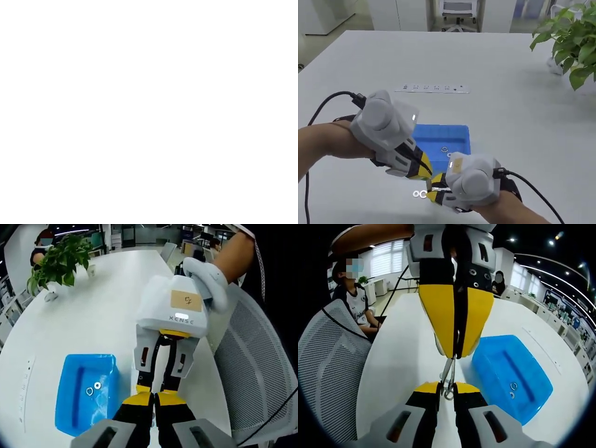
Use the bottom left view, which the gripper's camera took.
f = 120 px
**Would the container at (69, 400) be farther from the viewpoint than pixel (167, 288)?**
Yes.

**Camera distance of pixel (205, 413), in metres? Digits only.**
0.178

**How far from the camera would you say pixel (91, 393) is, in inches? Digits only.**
8.1

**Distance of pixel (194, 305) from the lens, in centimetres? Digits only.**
8.4

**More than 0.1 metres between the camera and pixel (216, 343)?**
Yes.

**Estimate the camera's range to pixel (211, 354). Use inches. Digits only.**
10.6

